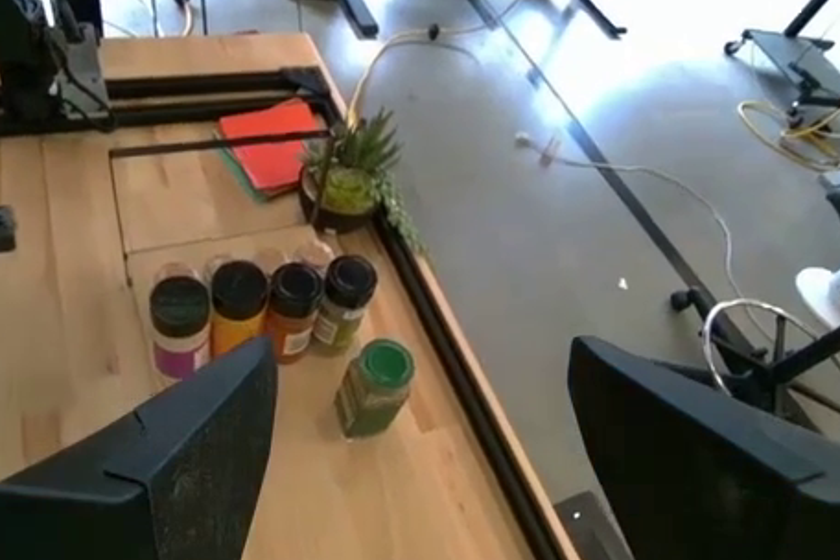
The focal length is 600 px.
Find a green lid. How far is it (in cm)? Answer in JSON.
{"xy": [385, 358], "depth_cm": 46.6}
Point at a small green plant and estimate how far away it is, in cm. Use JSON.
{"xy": [365, 157], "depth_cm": 68.7}
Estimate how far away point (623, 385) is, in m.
0.087
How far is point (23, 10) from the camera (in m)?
0.594
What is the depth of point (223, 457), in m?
0.078
